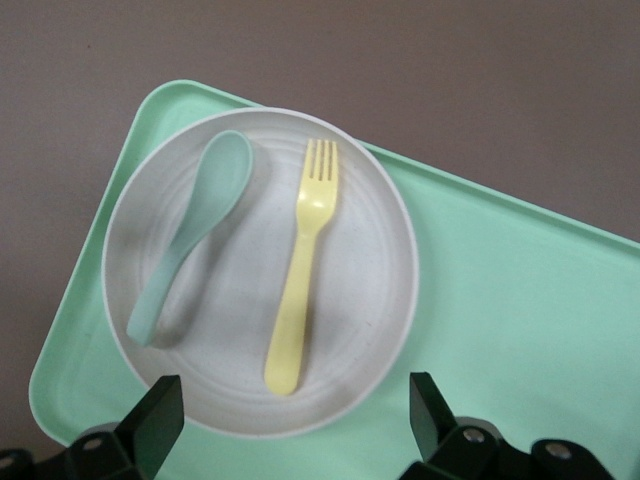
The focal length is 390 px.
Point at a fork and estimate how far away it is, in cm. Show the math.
Location: (318, 184)
Endpoints: (279, 394), (328, 141)
Size in pixels = sqrt((328 - 279)^2 + (394 - 141)^2) = 258 px
True size ≈ 15.7 cm
Distance = focal length * true size / size in pixels = 390 * 15.7 / 258 = 23.7 cm
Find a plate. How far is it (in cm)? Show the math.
Location: (216, 322)
Endpoints: (260, 108), (260, 437)
Size in pixels = 437 - 108 = 329 px
True size ≈ 19.5 cm
Distance = focal length * true size / size in pixels = 390 * 19.5 / 329 = 23.1 cm
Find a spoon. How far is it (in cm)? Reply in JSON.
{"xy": [225, 167], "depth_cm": 24.3}
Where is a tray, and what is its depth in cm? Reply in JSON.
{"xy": [525, 334], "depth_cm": 22.6}
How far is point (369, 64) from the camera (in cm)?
25.3
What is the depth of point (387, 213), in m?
0.227
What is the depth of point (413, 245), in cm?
21.2
